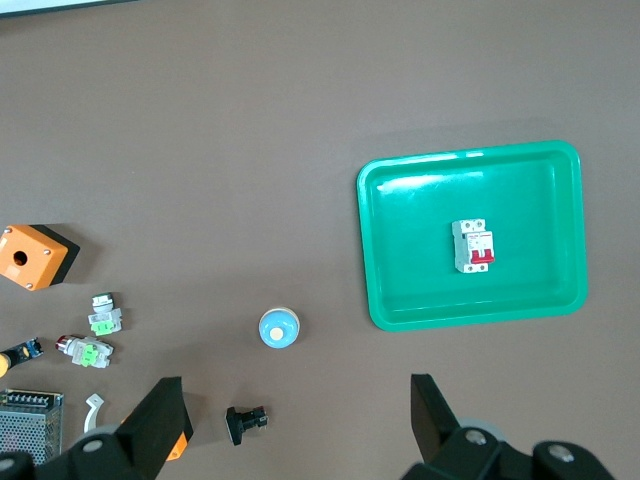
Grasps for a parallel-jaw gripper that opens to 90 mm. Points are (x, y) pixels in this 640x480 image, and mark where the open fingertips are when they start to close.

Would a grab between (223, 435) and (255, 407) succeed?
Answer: No

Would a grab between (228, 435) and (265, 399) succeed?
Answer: No

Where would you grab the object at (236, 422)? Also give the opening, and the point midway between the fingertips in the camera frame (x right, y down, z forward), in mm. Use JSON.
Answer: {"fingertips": [[224, 416], [270, 421]], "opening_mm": 77, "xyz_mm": [-123, 291, 631]}

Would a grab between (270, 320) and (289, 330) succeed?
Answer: No

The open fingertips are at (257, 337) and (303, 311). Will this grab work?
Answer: Yes

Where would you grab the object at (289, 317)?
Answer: [[256, 315], [303, 336]]

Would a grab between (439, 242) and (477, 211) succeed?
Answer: No

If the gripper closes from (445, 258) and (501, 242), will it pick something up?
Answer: Yes

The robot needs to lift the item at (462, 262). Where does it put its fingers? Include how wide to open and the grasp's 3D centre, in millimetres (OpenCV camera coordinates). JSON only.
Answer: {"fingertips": [[450, 245], [496, 249]], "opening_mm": 68, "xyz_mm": [222, 8, 567]}

